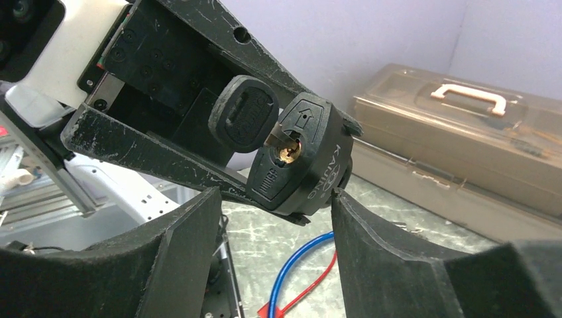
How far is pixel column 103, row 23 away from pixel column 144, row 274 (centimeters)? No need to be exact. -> roughly 13 cm
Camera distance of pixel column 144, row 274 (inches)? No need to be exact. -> roughly 3 in
